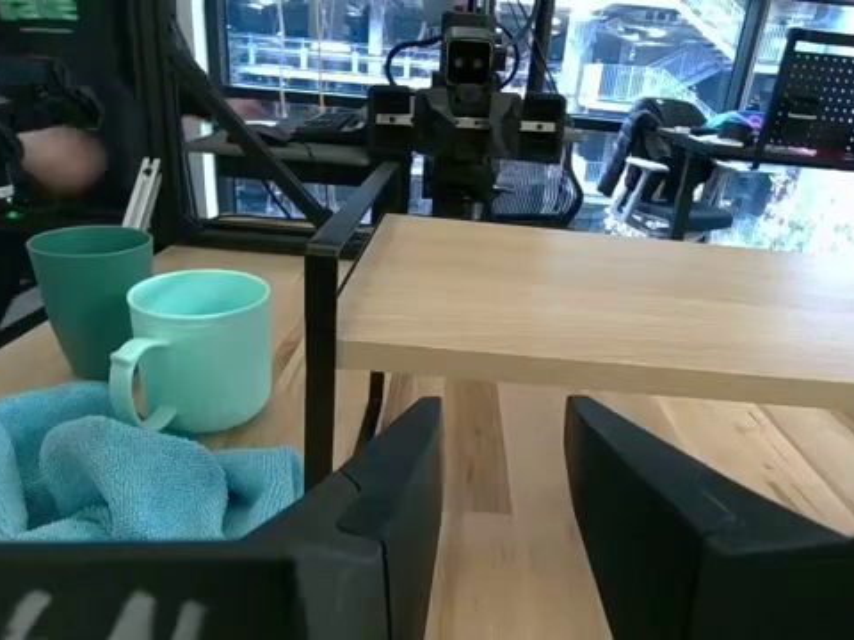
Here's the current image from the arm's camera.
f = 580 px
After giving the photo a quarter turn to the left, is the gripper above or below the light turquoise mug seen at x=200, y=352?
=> Above.
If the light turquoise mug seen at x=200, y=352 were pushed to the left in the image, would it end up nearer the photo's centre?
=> No.
